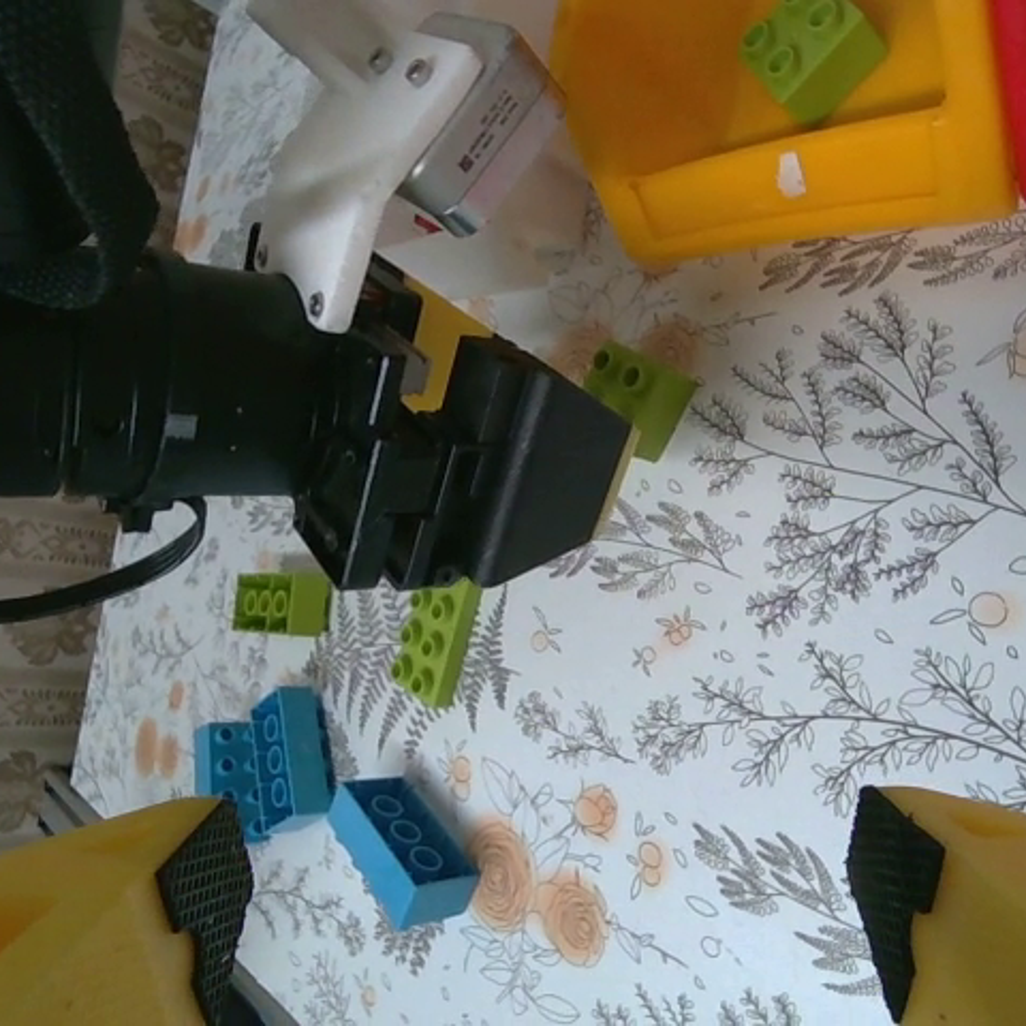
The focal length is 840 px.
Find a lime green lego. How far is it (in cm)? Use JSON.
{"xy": [644, 390], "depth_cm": 27.8}
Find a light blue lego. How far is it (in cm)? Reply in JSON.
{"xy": [420, 877], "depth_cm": 31.1}
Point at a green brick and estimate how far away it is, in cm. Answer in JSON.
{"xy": [434, 640], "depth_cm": 34.5}
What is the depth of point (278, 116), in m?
0.583
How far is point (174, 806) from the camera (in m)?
0.086
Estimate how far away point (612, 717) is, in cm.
29.0
